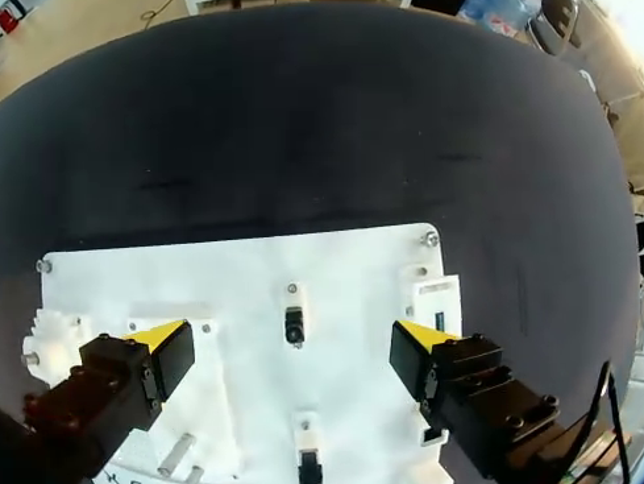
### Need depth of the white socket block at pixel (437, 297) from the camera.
roughly 13.7 centimetres

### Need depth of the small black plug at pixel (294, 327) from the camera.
roughly 12.4 centimetres

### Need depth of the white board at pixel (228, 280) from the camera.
roughly 15.0 centimetres

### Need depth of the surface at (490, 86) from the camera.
roughly 19.4 centimetres

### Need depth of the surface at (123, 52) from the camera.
roughly 16.6 centimetres

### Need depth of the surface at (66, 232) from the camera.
roughly 14.4 centimetres

